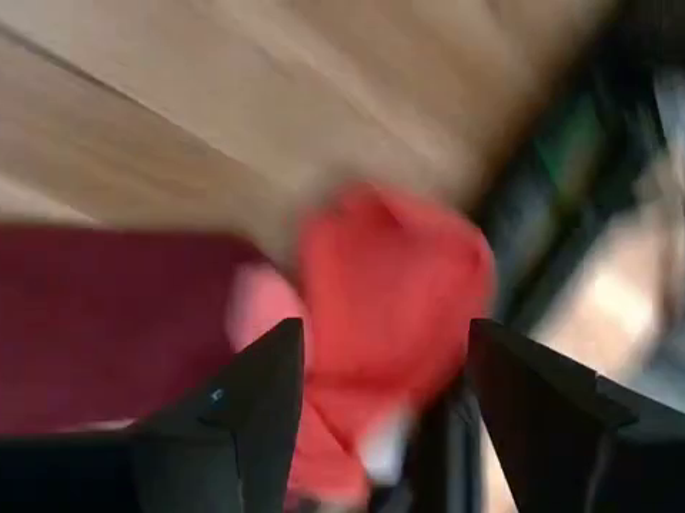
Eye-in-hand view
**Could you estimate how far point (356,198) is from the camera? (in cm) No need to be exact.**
Approximately 19 cm

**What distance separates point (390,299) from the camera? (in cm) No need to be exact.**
Approximately 18 cm

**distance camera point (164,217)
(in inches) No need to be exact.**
Approximately 7 in

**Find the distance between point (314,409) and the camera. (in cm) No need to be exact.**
Approximately 18 cm

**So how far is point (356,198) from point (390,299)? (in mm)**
Approximately 43 mm

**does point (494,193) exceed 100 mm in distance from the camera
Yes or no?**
Yes

